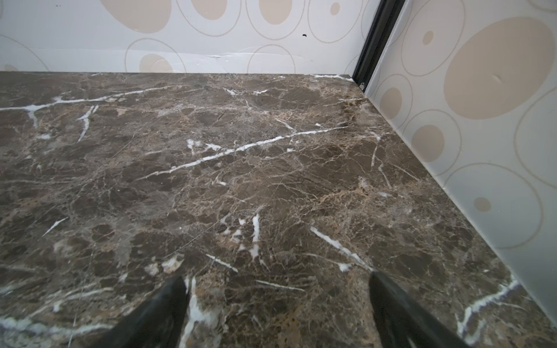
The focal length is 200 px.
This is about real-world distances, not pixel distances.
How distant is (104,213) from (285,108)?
25.6 centimetres

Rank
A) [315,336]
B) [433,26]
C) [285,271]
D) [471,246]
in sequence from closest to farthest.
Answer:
[315,336], [285,271], [471,246], [433,26]

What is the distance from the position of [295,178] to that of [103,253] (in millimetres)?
186

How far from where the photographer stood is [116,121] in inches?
10.05

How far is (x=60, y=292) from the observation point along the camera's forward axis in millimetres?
141

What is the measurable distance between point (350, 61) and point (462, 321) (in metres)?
0.438

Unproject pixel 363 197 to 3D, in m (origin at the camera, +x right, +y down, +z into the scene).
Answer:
(0.097, 0.025, 0.221)

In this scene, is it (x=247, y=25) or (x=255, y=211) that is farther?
(x=247, y=25)

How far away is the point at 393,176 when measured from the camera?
245 millimetres

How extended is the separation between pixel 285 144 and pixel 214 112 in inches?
4.67

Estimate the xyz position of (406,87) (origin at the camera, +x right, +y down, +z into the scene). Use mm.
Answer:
(232, -144, 351)

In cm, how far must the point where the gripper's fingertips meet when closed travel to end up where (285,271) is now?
7.6

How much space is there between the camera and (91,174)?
0.203 metres

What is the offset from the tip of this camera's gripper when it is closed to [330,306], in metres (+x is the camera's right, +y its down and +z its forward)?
(0.041, 0.046, 0.058)

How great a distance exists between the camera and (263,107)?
0.308 m

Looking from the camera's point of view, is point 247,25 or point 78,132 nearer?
point 78,132

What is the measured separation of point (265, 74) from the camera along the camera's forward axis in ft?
1.237

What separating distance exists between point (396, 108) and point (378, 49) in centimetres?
12.2

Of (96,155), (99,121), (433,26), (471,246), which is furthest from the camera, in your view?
(433,26)

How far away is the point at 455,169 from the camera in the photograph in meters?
0.278

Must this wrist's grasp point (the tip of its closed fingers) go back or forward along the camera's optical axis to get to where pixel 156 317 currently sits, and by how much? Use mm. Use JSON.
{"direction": "back", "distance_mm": 22}

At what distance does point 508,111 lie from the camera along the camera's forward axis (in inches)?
8.76

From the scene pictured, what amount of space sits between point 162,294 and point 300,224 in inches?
5.29

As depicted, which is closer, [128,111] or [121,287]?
[121,287]

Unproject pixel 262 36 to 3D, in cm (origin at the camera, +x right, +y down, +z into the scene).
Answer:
(-2.9, -24.2, 37.1)

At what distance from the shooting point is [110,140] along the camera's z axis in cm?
23.5

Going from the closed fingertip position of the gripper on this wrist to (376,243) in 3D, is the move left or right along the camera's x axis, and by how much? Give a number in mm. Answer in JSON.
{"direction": "right", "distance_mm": 95}
